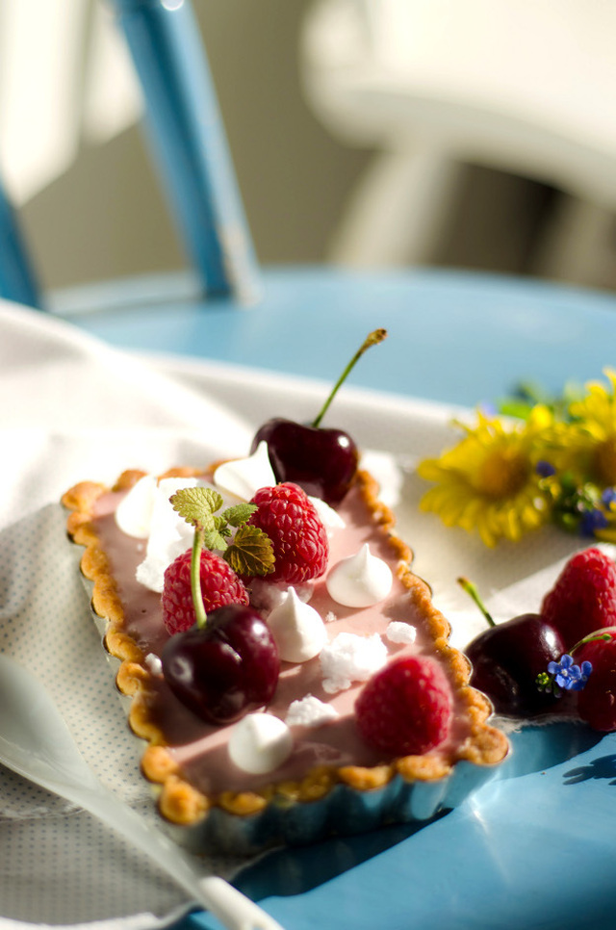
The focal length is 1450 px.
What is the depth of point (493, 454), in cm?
38.2
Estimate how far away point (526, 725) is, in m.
0.32
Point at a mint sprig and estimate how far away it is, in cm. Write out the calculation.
Pixel: (218, 535)
Endpoints: (194, 487), (242, 574)
Size in the image = sqrt((242 - 194)^2 + (574 - 487)^2) = 99 px
Physical size: about 2.2 cm
Distance = focal length * physical size / size in the image = 1450 * 2.2 / 99 = 32.2 cm
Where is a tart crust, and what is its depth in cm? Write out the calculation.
Pixel: (316, 778)
Endpoints: (92, 605), (500, 759)
Size in the image = sqrt((500 - 92)^2 + (759 - 605)^2) = 436 px
Physical size: about 8.8 cm
Distance = focal length * physical size / size in the image = 1450 * 8.8 / 436 = 29.3 cm
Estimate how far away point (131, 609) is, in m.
0.32
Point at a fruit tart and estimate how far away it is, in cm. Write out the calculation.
Pixel: (278, 645)
Endpoints: (140, 472), (405, 818)
Size in the image = sqrt((405 - 140)^2 + (818 - 472)^2) = 436 px
Physical size: about 9.1 cm
Distance = focal length * physical size / size in the image = 1450 * 9.1 / 436 = 30.3 cm
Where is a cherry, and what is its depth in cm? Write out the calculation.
Pixel: (315, 447)
Endpoints: (297, 483), (376, 329)
Size in the image = sqrt((376 - 297)^2 + (483 - 329)^2) = 173 px
Physical size: about 4.2 cm
Distance = focal length * physical size / size in the image = 1450 * 4.2 / 173 = 35.2 cm
